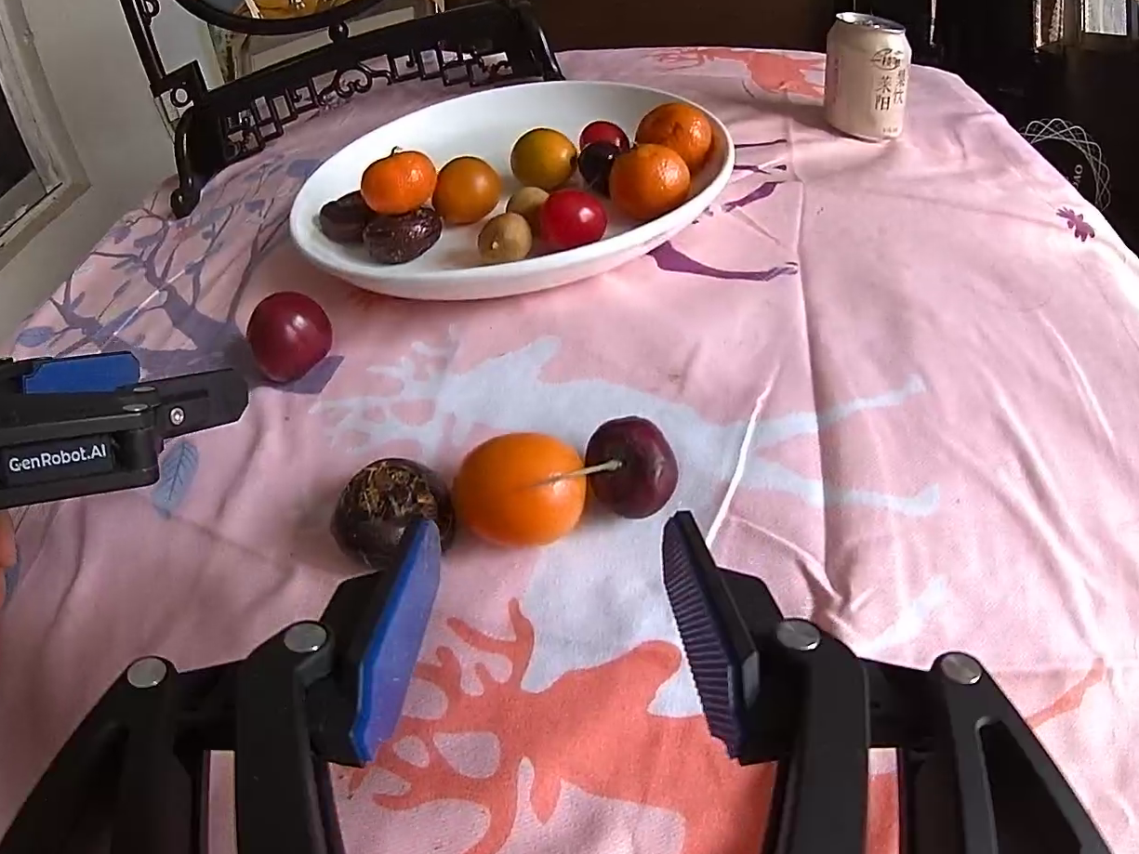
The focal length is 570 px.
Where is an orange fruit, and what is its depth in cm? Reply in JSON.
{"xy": [518, 495], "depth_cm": 16.0}
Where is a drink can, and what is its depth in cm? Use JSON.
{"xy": [869, 55], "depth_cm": 30.4}
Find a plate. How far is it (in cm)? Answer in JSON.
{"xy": [482, 122], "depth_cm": 39.2}
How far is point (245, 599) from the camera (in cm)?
17.1
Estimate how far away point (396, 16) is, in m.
1.06
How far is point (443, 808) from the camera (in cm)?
12.0
